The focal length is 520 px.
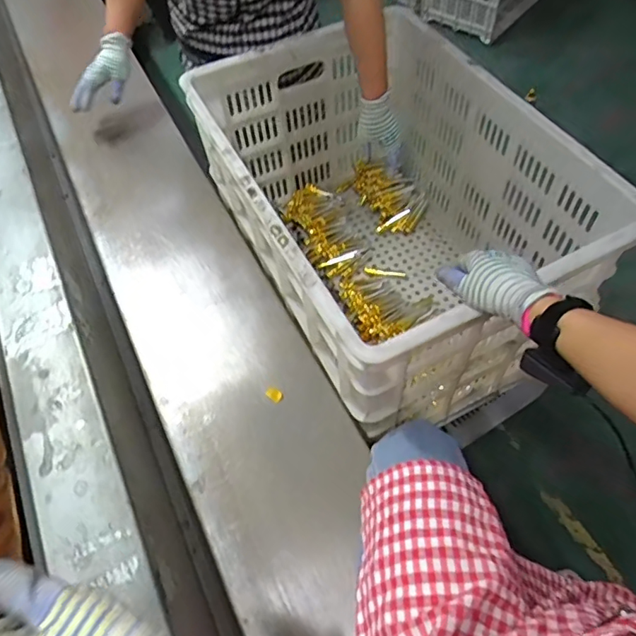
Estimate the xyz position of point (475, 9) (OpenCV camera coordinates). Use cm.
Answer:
(62.2, -122.0, 201.2)

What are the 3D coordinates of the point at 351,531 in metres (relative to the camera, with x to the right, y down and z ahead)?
(0.044, 0.277, 0.681)

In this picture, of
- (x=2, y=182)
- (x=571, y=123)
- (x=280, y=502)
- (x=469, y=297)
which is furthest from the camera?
(x=571, y=123)

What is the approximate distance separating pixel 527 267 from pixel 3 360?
640mm

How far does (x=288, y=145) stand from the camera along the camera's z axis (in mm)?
1110

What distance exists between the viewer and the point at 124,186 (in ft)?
3.42

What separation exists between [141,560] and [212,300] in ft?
1.53

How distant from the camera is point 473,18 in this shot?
204.5 cm

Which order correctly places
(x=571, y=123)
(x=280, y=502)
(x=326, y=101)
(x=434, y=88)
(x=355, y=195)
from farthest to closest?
(x=571, y=123) > (x=355, y=195) > (x=326, y=101) > (x=434, y=88) > (x=280, y=502)

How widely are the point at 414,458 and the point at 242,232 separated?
21.74 inches

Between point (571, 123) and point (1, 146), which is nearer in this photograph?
point (1, 146)

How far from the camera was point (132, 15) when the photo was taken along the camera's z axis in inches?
41.43

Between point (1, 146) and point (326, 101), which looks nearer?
point (1, 146)

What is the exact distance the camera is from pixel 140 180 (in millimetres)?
1051

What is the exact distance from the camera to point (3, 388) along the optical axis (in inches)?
24.53

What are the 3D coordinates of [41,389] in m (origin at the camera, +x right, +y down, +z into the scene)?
(-0.324, 0.084, 0.618)

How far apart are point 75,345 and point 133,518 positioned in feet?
0.76

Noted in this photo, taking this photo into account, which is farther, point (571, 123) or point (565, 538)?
point (571, 123)

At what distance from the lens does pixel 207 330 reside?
86.3 centimetres

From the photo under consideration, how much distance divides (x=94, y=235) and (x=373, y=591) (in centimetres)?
77.3

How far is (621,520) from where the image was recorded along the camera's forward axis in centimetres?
128.1

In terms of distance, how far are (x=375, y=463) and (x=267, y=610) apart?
0.22m

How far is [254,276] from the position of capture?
91.0 cm
